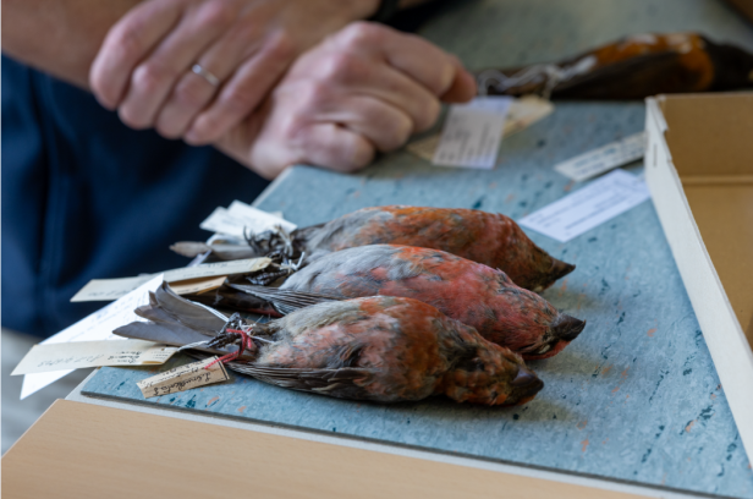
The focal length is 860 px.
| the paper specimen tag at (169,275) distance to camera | 36.8 centimeters |
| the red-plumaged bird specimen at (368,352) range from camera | 29.6 centimeters |
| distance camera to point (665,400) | 31.4 centimeters |
